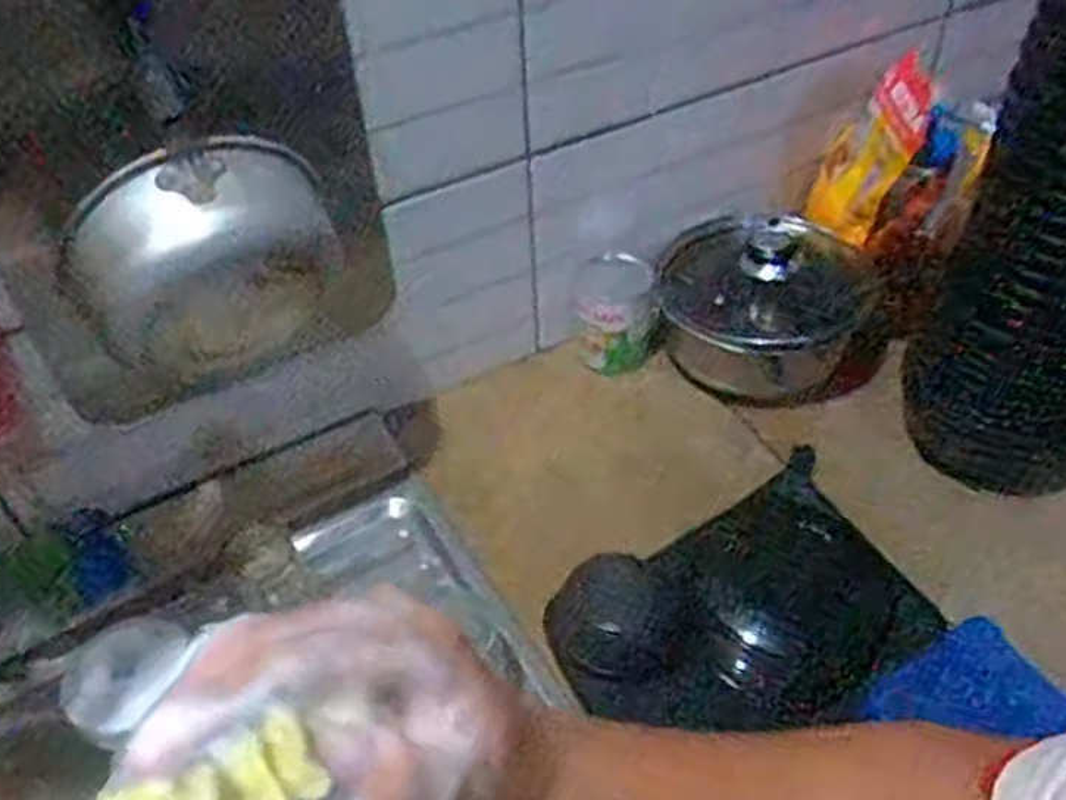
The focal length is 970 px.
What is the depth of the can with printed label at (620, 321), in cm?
98.5
